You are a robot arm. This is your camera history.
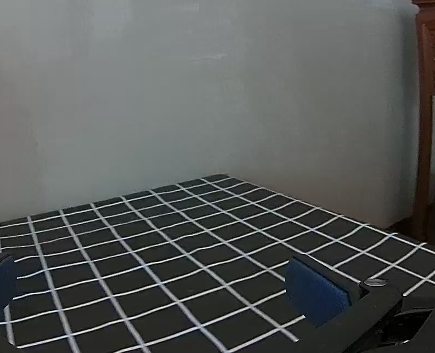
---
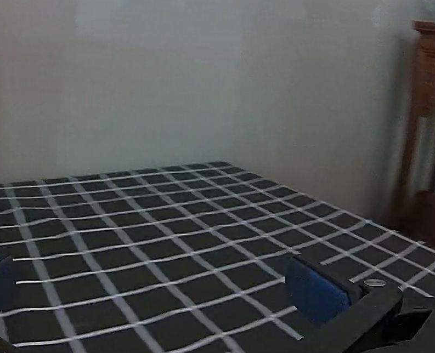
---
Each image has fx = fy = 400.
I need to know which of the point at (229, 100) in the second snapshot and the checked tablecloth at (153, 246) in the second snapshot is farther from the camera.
The point at (229, 100) in the second snapshot.
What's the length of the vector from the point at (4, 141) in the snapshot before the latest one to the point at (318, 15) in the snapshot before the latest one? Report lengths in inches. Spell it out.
Twenty-five inches.
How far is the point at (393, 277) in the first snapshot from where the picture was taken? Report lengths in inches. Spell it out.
Thirteen inches.
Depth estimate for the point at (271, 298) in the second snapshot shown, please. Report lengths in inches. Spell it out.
Thirteen inches.
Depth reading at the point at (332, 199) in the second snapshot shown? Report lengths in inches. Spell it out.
Thirty-eight inches.
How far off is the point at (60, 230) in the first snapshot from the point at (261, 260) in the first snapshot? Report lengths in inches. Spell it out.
Ten inches.
